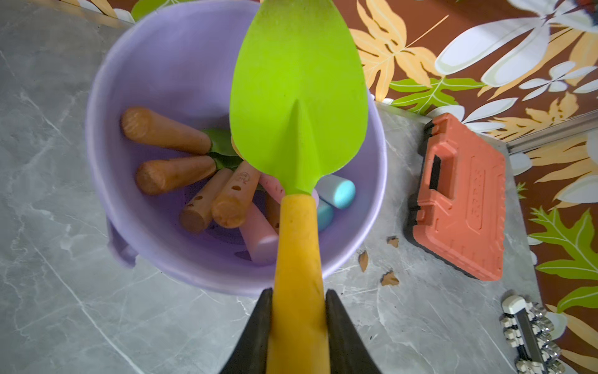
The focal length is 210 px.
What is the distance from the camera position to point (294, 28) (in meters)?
0.108

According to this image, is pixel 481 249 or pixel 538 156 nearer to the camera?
pixel 481 249

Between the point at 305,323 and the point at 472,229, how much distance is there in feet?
1.430

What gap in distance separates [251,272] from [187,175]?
0.283 feet

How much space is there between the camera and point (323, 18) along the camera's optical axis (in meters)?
0.106

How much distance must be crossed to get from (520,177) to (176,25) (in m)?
0.877

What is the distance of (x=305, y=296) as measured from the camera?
0.259 ft

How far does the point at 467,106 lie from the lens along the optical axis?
0.485 metres

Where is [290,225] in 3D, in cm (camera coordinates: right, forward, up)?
(-0.3, 9.4, -1.7)

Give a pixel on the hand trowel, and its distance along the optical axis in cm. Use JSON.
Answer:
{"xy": [297, 97], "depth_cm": 11.3}

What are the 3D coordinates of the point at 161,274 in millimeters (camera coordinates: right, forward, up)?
(-167, 256, -102)

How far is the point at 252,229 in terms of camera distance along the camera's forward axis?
0.526 feet

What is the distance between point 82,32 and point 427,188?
575 millimetres

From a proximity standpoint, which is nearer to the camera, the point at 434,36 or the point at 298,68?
the point at 298,68

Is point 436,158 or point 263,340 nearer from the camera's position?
point 263,340

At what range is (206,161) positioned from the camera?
0.195m

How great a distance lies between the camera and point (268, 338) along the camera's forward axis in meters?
0.077

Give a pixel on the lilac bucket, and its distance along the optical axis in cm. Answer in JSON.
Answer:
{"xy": [155, 81], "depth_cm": 15.3}

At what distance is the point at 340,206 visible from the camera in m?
0.178
